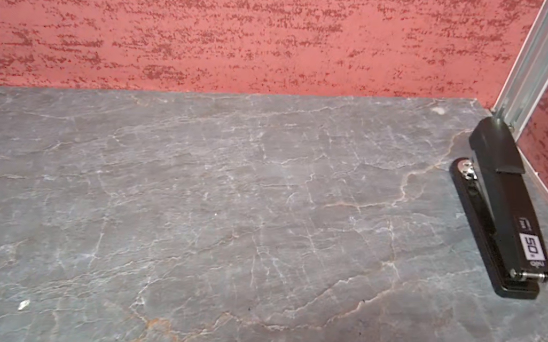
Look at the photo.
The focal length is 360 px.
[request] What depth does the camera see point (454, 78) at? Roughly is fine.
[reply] I'd estimate 48 cm.
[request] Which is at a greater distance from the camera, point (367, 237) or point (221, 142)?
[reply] Point (221, 142) is farther.
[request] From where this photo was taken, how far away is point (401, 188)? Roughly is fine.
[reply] 35 cm.
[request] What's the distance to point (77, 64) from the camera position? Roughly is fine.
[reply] About 48 cm from the camera.
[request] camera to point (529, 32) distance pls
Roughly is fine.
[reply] I'd estimate 44 cm.
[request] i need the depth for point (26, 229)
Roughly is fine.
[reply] Approximately 31 cm.
